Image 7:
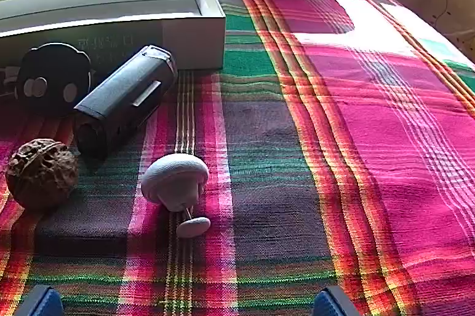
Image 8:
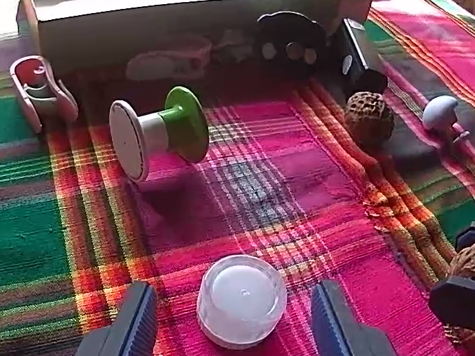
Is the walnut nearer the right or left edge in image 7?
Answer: left
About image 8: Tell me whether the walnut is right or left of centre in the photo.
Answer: right
